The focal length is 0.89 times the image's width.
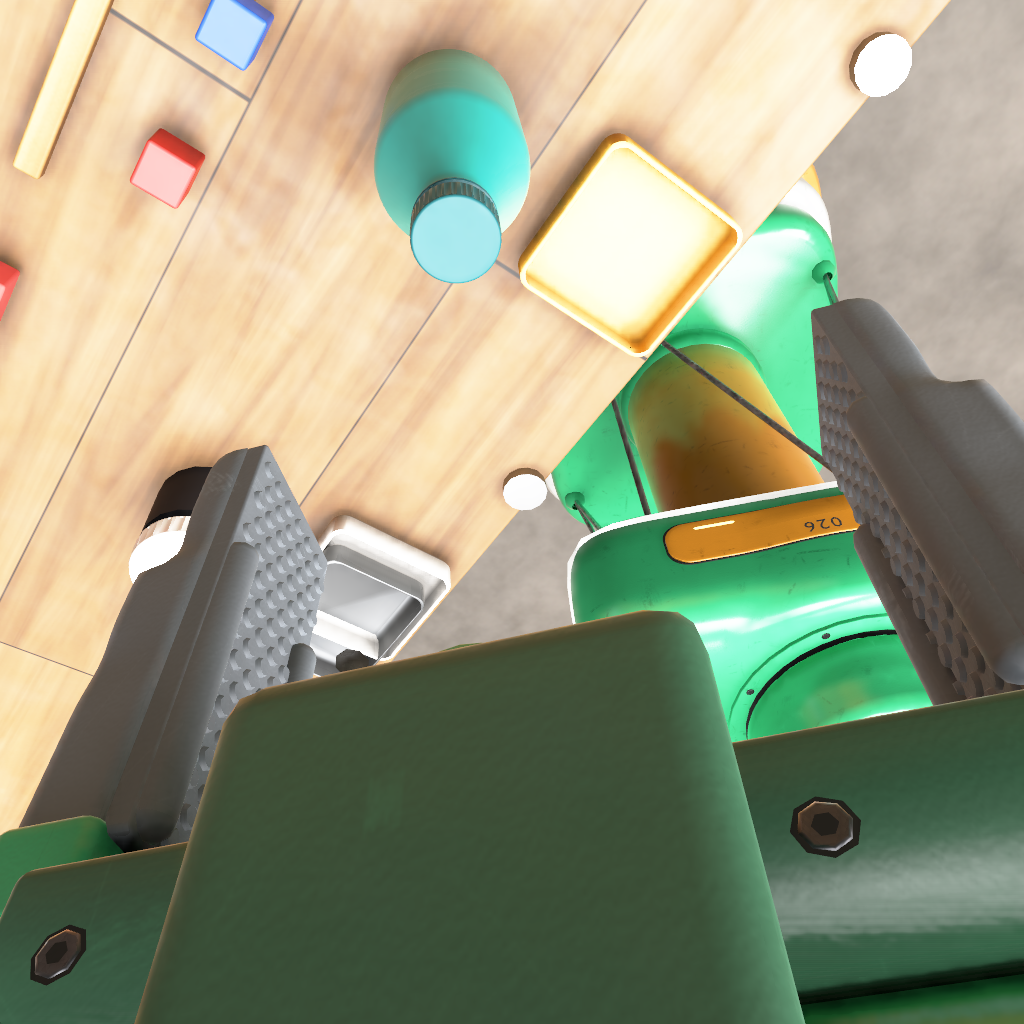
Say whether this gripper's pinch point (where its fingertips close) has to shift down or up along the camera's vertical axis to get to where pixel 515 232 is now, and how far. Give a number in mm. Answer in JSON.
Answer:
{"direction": "up", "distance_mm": 148}

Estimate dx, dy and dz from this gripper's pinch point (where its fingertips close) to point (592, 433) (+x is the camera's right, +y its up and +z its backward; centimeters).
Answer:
(9.9, 9.1, -103.6)

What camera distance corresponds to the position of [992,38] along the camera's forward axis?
1222 millimetres

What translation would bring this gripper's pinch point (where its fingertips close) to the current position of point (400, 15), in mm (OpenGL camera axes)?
(-61, 235, -296)

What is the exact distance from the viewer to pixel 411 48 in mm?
463

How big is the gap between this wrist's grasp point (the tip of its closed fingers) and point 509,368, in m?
0.422

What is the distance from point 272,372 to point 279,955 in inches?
21.56

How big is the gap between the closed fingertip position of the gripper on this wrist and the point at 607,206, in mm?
393

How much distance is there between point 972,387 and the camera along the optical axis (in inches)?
4.54

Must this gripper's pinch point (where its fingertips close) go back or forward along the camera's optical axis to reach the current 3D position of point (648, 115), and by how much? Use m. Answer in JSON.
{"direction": "forward", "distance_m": 0.331}

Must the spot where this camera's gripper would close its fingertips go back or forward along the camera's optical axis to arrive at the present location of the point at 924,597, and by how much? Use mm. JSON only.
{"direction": "back", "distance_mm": 42}

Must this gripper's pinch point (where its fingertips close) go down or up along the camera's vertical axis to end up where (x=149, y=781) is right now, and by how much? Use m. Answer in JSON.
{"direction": "down", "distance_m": 0.041}

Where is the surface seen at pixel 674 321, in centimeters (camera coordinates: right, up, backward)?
(9.5, 11.2, -53.7)

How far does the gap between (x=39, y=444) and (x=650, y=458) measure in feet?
2.081

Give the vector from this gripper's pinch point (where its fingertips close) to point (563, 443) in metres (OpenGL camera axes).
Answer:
(0.028, 0.034, -0.450)

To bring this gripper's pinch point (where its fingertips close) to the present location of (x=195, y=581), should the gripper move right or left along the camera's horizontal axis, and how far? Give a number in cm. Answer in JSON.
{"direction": "left", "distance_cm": 5.0}

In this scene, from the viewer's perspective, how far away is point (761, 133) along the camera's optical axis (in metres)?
0.499

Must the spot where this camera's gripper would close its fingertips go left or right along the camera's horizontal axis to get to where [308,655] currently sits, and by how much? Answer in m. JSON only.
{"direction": "left", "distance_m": 0.039}

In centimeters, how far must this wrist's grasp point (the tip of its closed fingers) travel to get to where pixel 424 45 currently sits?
38.1

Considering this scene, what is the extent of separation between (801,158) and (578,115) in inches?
5.04
